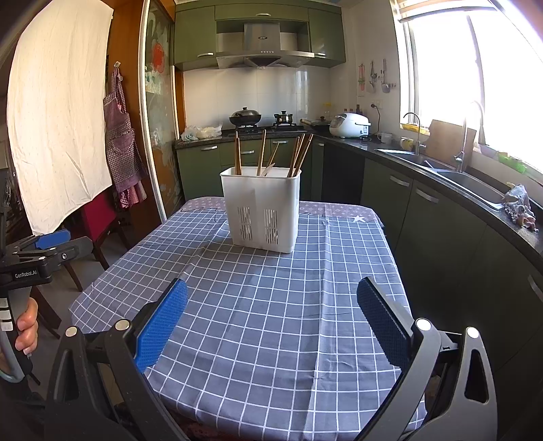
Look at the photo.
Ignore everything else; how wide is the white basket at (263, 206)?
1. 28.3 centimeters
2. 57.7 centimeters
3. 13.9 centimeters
3
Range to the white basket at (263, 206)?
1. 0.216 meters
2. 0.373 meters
2
